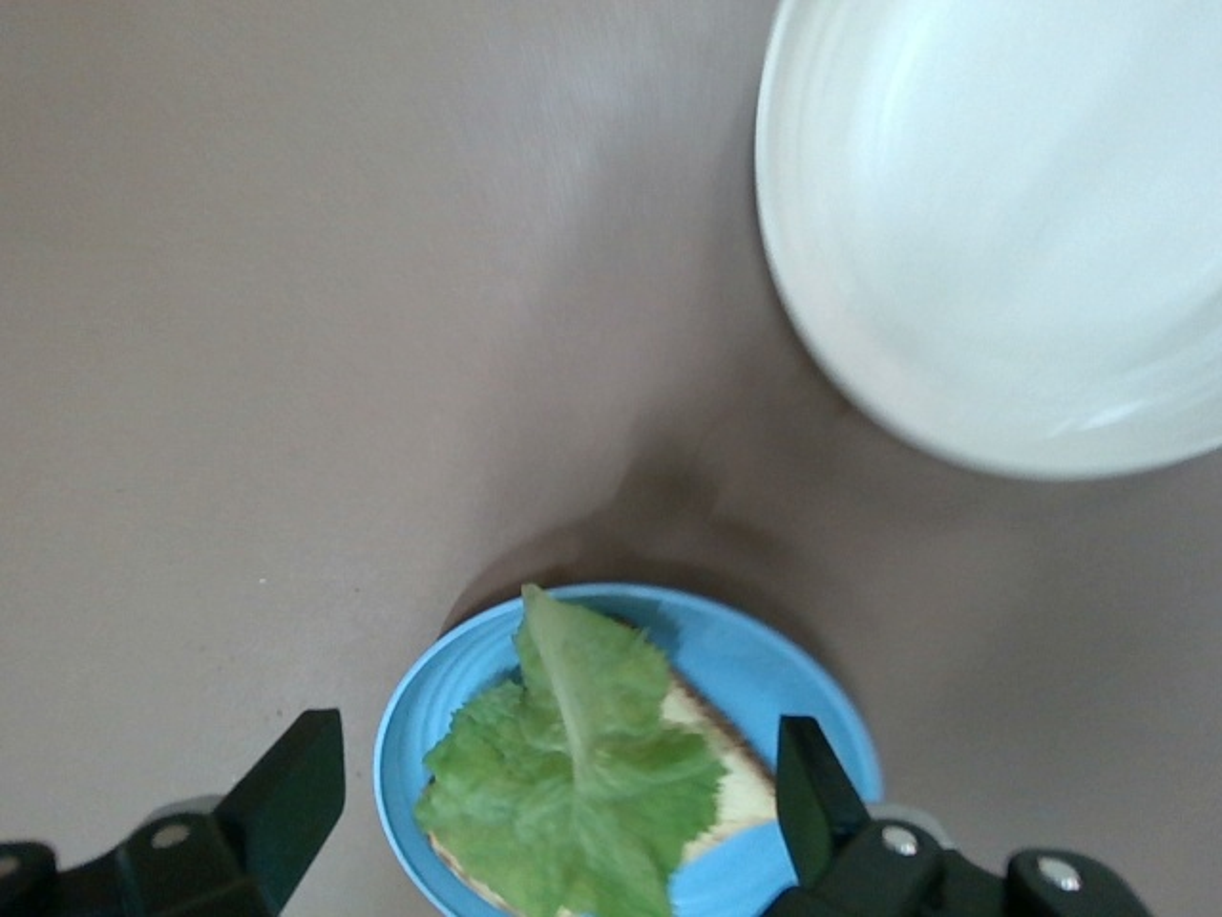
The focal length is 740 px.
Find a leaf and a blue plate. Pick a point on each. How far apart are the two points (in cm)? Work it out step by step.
Leaf: at (566, 797), depth ≈ 27.8 cm
Blue plate: at (745, 667), depth ≈ 28.3 cm
Gap in the image plane ≈ 8.4 cm
Depth gap = 28.3 - 27.8 = 0.5 cm
Straight-line distance = √(gap in the image plane² + depth gap²) = √(8.4² + 0.5²) = 8.4 cm
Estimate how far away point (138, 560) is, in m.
0.305
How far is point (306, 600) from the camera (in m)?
0.304
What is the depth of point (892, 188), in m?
0.226
